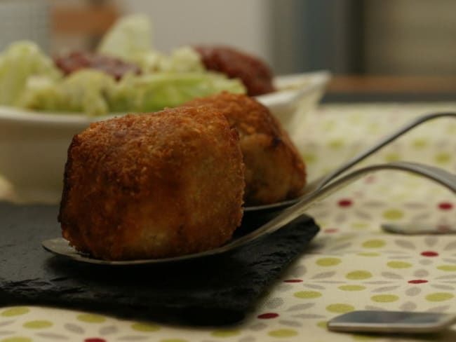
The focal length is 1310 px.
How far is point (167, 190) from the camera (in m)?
0.296
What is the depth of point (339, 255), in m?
0.334
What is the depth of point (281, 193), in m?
0.347
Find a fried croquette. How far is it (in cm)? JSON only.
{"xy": [153, 185], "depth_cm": 29.6}
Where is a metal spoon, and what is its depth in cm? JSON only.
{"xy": [278, 221], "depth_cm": 31.1}
